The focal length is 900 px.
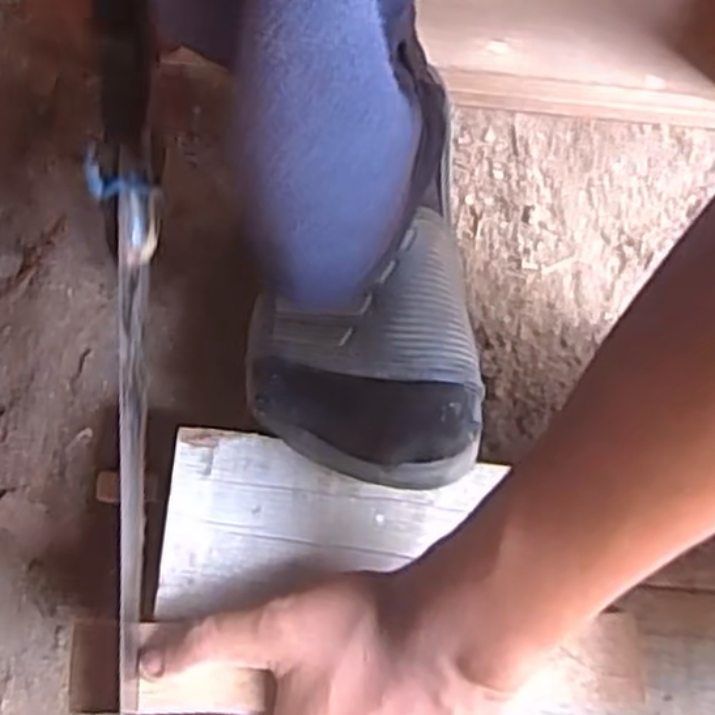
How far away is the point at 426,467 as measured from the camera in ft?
1.265

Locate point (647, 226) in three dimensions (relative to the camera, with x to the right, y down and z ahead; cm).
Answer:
(16.9, -8.2, 57.7)

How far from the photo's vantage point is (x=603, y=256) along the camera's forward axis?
0.569 meters

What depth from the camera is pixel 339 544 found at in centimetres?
39.2

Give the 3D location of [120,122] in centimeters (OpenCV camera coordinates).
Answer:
(-9.2, -9.1, 33.2)

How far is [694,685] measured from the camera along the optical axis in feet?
1.302

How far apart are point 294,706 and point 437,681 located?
0.054 m

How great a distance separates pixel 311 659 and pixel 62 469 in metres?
0.204

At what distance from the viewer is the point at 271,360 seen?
41.4 cm

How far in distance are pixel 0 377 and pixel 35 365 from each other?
2.1cm

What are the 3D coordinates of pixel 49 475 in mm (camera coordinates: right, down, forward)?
(-170, 63, 479)

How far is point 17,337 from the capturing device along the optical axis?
0.499m

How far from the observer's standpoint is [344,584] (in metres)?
0.356

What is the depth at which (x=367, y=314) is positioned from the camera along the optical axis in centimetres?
40.5

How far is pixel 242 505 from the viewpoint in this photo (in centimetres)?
39.1
